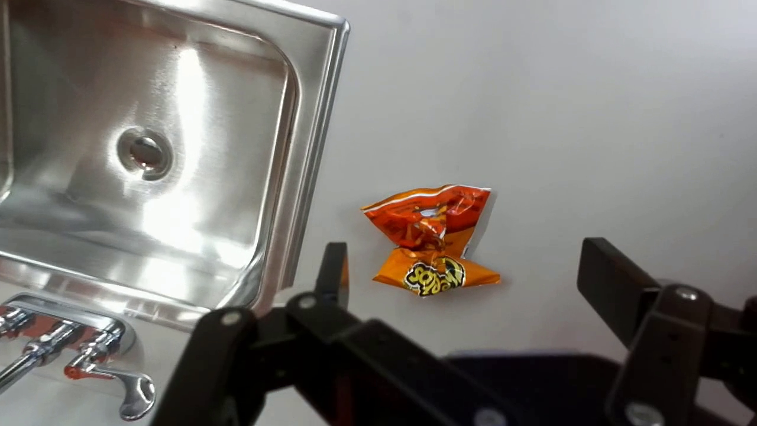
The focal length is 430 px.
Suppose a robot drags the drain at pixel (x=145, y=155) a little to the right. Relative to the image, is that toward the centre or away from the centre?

toward the centre

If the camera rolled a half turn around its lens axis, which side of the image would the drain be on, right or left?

right

